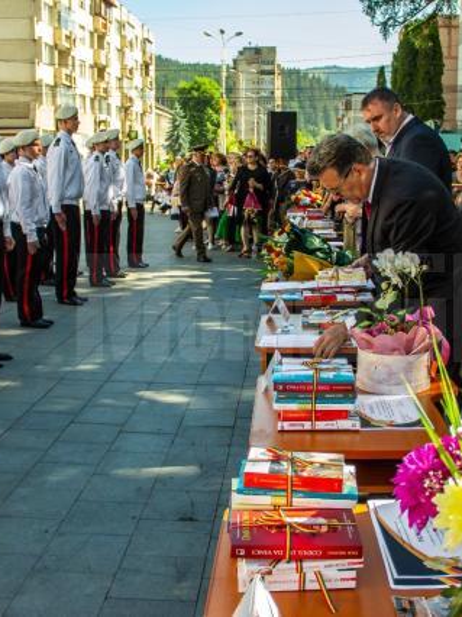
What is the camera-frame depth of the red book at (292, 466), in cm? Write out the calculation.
Edges: (241, 467), (344, 474)
Actual size across the view ≈ 24.8 cm
Apparent size = √((344 − 241)² + (474 − 467)²) = 103 px
Focal length ≈ 840 px
Distance from the camera = focal length × actual size ÷ apparent size = 840 × 24.8 ÷ 103 = 202.3 cm
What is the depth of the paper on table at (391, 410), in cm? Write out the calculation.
Edges: (357, 410), (419, 411)
Actual size across the view ≈ 21.5 cm
Apparent size = √((419 − 357)² + (411 − 410)²) = 62 px
Distance from the camera = focal length × actual size ÷ apparent size = 840 × 21.5 ÷ 62 = 291.3 cm
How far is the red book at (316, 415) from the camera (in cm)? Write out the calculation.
Edges: (277, 415), (354, 415)
Actual size across the view ≈ 25.3 cm
Apparent size = 354 − 277 = 77 px
Distance from the camera = focal length × actual size ÷ apparent size = 840 × 25.3 ÷ 77 = 276.0 cm
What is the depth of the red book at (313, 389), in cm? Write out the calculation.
Edges: (273, 388), (354, 388)
Actual size across the view ≈ 26.7 cm
Apparent size = 354 − 273 = 81 px
Distance from the camera = focal length × actual size ÷ apparent size = 840 × 26.7 ÷ 81 = 276.9 cm
